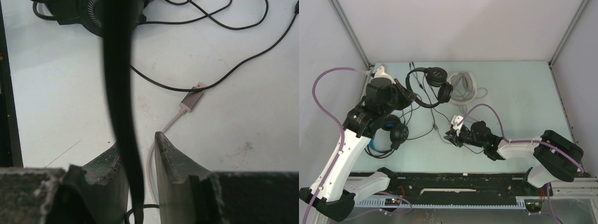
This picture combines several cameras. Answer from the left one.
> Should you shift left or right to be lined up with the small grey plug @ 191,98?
Right, as far as I can tell.
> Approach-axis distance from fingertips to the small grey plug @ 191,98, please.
10.9 centimeters more.
